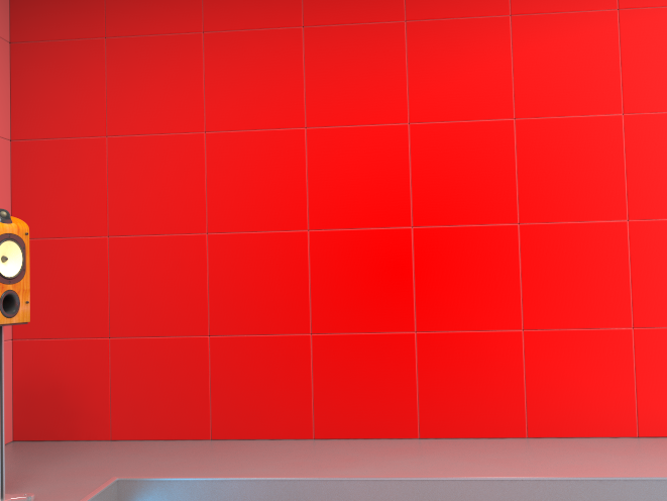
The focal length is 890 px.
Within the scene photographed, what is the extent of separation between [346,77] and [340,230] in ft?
2.45

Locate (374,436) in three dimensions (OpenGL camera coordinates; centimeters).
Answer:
(19, -88, -428)

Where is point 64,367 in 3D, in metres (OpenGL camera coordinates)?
(-1.33, -0.58, -4.40)

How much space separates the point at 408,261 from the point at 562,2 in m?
1.43

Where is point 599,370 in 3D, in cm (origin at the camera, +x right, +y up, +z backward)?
(123, -55, -421)

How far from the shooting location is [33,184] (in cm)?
444

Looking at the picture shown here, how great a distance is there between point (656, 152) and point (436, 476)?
188 cm

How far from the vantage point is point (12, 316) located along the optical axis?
3.16 m

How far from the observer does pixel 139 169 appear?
173 inches

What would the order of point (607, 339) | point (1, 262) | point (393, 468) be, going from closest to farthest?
point (1, 262)
point (393, 468)
point (607, 339)

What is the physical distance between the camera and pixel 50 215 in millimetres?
4429

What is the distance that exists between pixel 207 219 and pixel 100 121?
74cm

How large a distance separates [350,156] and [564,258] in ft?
3.67

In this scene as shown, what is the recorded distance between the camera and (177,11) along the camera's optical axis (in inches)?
173

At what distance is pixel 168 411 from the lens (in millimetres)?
4361

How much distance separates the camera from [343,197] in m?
4.32

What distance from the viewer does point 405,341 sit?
14.1 ft

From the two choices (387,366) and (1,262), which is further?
(387,366)

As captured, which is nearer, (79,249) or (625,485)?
(625,485)

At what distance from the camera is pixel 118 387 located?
4.38 meters

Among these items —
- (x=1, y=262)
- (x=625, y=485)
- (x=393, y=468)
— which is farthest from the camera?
(x=393, y=468)

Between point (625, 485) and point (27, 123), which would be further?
point (27, 123)

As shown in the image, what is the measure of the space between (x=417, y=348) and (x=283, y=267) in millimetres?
751
